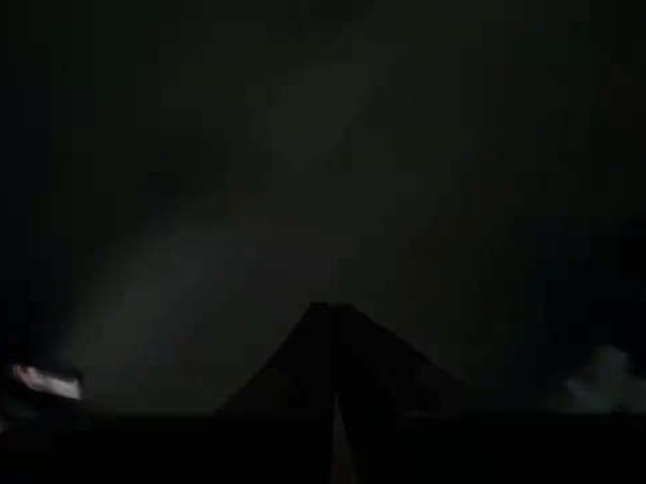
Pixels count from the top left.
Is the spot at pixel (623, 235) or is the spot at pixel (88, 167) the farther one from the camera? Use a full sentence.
As for the spot at pixel (623, 235) and the spot at pixel (88, 167), the farther away is the spot at pixel (623, 235).
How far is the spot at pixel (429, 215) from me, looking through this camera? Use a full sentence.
The spot at pixel (429, 215) is at a depth of 317 mm.
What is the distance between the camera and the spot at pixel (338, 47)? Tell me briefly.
The depth of the spot at pixel (338, 47) is 276 mm.
